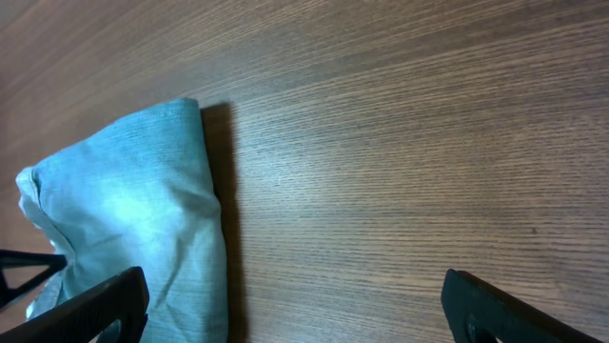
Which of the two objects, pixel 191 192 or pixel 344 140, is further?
pixel 191 192

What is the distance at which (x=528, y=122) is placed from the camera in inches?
6.65

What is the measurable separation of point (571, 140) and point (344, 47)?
0.473 feet

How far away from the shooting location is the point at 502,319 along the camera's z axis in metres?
0.069

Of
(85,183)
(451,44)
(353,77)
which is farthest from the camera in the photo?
(85,183)

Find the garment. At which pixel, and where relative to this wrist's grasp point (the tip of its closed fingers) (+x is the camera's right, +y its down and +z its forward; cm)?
[125, 210], offset (-16.5, 0.2, 19.3)

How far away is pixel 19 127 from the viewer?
1.575 feet

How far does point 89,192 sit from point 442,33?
1.116ft

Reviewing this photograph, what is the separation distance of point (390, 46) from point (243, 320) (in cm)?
25.0

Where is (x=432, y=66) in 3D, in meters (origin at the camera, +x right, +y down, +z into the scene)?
(0.082, -0.065, 0.191)

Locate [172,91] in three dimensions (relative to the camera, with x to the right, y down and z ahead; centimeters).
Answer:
(-12.9, -7.8, 30.7)

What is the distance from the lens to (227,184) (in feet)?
0.902

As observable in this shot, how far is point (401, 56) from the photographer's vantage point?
0.658 feet

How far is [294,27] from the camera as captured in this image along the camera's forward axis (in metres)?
0.238

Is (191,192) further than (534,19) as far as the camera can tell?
Yes

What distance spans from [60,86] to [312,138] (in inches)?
15.42

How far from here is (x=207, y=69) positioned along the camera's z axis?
28.3cm

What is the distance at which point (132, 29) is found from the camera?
33.5cm
